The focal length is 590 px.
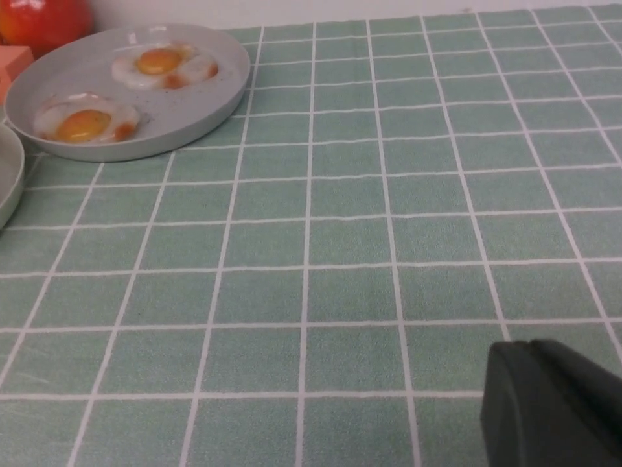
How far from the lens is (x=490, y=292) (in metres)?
0.299

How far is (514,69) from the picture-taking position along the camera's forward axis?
458mm

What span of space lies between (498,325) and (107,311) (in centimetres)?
19.8

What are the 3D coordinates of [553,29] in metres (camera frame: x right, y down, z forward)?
(0.201, -0.169, 0.500)

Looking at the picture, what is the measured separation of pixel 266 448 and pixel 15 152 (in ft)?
0.908

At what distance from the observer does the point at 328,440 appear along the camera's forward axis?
9.69 inches

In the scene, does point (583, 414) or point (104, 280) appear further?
point (104, 280)

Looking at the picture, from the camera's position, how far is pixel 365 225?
34.2 centimetres

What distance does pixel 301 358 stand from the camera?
277mm

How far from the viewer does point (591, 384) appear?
3.67 inches

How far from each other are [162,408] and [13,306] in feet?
0.377

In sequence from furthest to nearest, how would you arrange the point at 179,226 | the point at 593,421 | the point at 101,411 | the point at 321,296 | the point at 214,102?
the point at 214,102
the point at 179,226
the point at 321,296
the point at 101,411
the point at 593,421

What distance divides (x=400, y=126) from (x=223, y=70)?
0.538 ft

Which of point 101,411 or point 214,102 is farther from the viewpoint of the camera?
point 214,102

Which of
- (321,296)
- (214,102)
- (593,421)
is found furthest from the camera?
(214,102)

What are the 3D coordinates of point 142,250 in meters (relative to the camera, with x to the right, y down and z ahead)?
(-0.099, 0.010, 0.341)

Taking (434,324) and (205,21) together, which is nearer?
(434,324)

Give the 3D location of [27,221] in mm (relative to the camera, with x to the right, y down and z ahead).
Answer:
(-179, -8, 367)

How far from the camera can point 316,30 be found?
535mm

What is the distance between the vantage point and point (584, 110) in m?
0.410

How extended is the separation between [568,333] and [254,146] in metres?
0.233

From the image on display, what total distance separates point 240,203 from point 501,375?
28.1 cm

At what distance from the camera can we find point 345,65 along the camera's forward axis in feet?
1.592
